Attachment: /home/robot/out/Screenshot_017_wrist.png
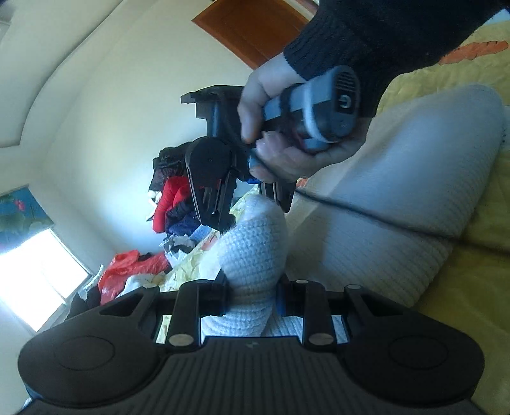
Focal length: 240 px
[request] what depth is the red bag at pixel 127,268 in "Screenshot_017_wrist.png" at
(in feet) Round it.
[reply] 3 feet
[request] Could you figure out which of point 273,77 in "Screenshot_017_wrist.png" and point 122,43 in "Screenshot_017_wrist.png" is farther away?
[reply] Point 122,43 in "Screenshot_017_wrist.png"
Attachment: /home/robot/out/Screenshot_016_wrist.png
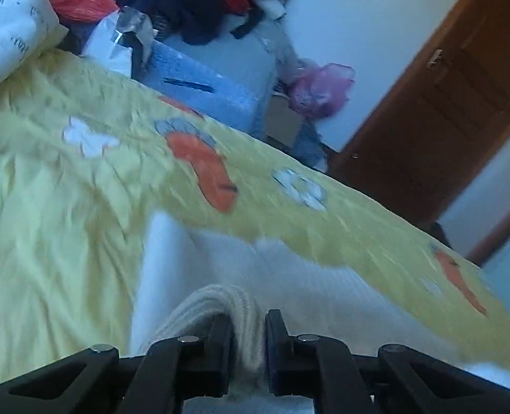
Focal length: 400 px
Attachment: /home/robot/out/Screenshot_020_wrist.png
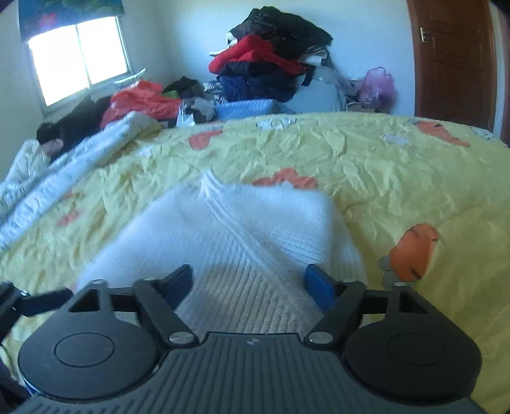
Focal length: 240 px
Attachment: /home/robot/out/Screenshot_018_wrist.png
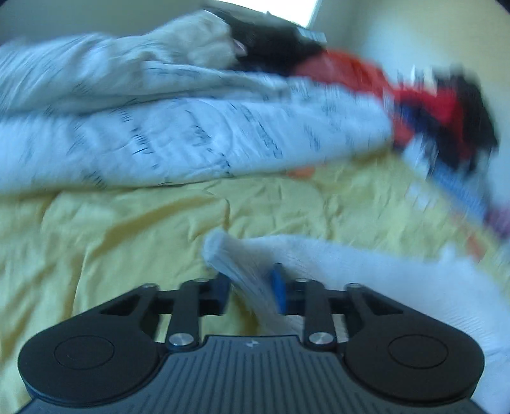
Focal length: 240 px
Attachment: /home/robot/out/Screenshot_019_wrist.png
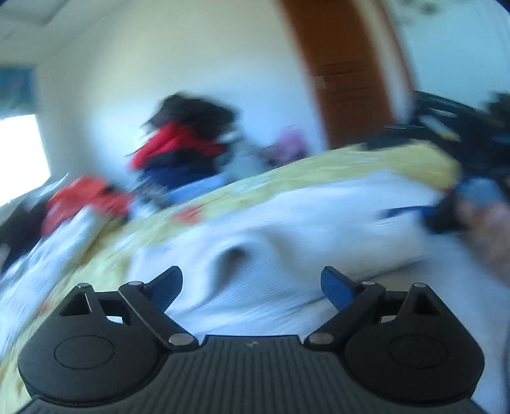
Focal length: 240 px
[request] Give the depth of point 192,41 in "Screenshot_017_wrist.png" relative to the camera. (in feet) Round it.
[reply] 6 feet
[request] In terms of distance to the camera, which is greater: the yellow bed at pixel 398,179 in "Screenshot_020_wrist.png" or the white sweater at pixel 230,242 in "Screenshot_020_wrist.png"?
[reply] The yellow bed
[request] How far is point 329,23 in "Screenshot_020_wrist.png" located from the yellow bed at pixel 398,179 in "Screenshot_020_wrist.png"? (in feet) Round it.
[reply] 7 feet
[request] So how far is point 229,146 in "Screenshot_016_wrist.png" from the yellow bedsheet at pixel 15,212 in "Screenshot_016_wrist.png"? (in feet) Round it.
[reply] 1 foot
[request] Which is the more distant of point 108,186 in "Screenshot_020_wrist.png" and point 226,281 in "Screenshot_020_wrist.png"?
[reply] Point 108,186 in "Screenshot_020_wrist.png"
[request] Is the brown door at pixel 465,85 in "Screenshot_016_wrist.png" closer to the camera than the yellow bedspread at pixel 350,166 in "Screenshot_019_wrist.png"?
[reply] No
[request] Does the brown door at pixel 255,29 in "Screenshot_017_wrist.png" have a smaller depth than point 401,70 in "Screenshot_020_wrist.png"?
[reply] No
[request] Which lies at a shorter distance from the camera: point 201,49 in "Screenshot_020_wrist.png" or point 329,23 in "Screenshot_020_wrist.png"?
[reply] Point 329,23 in "Screenshot_020_wrist.png"
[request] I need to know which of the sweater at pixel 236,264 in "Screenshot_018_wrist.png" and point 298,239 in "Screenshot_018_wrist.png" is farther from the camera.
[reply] Point 298,239 in "Screenshot_018_wrist.png"
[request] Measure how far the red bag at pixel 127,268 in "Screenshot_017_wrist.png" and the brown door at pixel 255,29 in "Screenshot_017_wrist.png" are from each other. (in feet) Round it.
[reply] 8 feet
